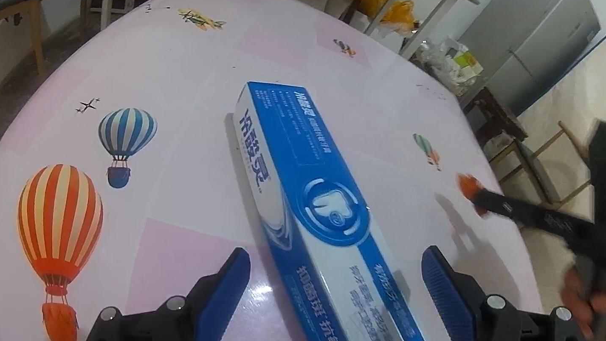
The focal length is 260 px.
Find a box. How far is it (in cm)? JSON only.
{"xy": [329, 249], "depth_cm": 11.1}
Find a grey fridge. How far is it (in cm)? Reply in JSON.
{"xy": [534, 26], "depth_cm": 112.0}
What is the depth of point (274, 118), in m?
0.143
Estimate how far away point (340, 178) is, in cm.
13.9
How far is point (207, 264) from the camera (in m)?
0.111
